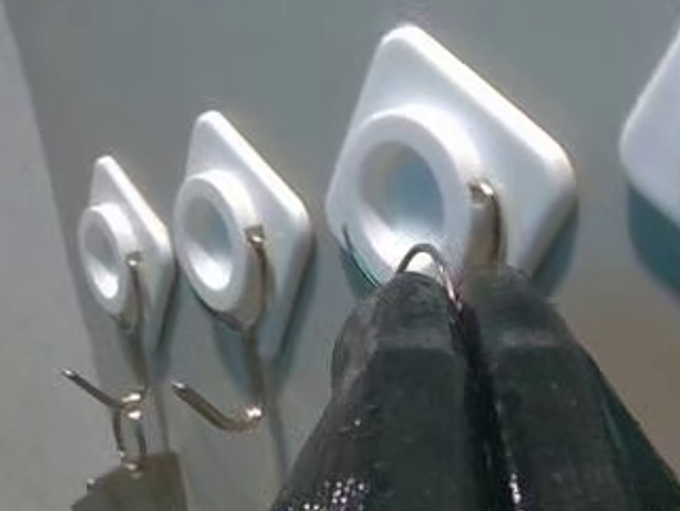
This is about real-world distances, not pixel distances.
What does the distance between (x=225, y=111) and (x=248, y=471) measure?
82 millimetres

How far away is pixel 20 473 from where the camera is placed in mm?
383

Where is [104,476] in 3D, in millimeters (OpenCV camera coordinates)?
(-59, 55, 220)

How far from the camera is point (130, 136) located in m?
0.21

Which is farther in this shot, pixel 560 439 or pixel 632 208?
pixel 632 208

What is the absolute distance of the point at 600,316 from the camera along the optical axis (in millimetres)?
110

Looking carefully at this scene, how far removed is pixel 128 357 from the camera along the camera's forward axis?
0.808 ft

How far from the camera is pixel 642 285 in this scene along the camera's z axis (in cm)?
10.4

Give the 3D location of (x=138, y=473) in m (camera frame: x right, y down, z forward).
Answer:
(-0.051, 0.056, 0.225)

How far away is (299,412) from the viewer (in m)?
0.17

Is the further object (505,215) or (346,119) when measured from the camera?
(346,119)

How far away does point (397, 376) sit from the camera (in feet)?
0.24

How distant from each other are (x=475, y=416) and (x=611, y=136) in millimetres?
47

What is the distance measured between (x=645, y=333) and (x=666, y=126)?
2.6 centimetres

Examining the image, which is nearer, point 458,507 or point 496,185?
point 458,507

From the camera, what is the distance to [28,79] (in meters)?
0.26

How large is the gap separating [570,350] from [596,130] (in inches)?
1.30

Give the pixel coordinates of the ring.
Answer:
(431, 263)
